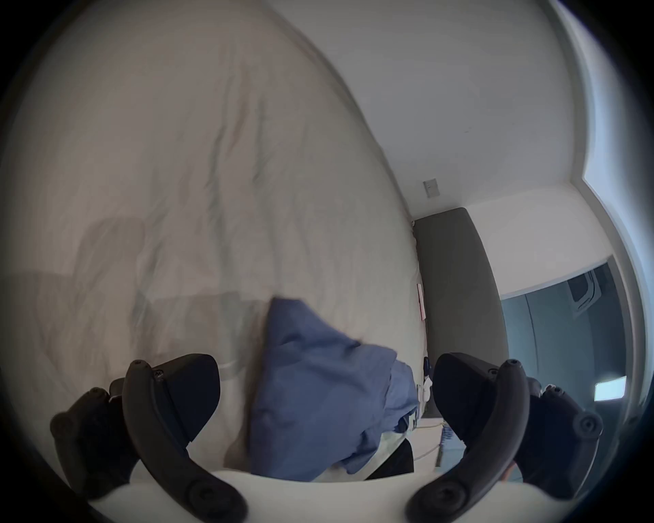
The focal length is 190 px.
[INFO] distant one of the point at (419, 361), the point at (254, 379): point at (419, 361)
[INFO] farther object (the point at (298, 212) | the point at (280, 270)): point at (298, 212)
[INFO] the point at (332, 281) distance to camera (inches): 9
